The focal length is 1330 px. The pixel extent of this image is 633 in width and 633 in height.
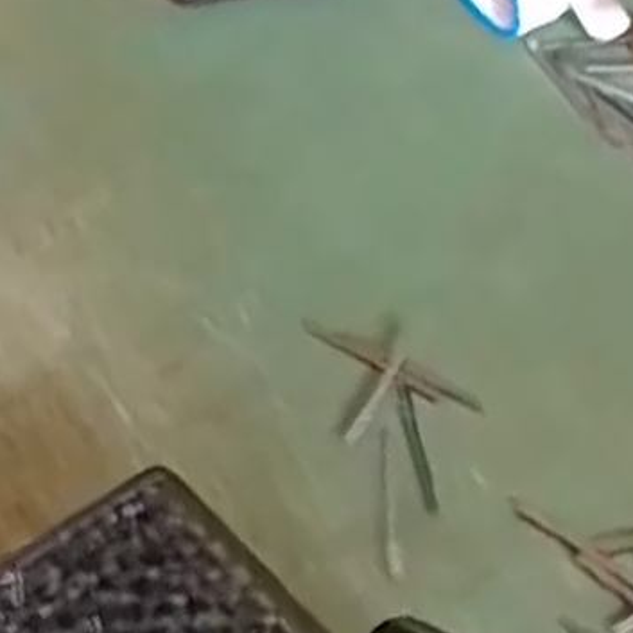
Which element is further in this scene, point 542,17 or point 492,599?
point 542,17

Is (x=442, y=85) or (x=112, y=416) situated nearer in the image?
(x=112, y=416)

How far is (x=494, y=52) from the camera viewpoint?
73.3cm

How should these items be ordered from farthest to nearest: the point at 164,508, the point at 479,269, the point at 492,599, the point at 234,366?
the point at 479,269
the point at 234,366
the point at 492,599
the point at 164,508

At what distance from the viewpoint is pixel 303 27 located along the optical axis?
74.3cm

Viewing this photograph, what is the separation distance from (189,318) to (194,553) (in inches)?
6.53

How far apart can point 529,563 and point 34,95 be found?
334 millimetres

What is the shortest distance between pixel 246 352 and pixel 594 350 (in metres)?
0.16

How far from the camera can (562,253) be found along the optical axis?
645 mm

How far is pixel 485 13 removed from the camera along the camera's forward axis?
74.9cm

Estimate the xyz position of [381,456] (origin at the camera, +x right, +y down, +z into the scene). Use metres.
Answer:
(0.027, 0.058, 0.552)

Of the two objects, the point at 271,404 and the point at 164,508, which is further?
the point at 271,404

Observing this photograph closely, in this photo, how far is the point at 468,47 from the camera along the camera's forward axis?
2.416ft

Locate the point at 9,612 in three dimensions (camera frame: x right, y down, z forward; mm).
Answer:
(-97, 94, 420)

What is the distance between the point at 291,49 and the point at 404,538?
31.3cm

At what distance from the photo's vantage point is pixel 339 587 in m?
0.52

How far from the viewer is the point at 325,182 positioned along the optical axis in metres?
0.68

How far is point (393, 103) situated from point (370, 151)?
1.56 inches

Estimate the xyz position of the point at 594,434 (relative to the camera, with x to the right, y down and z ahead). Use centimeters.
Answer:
(11.9, 5.1, 57.3)

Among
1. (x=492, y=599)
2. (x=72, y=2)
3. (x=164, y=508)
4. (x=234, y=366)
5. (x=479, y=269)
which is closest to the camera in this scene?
(x=164, y=508)

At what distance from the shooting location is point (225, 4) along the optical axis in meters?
0.74

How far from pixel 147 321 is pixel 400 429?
0.12 m

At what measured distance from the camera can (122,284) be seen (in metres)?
0.59
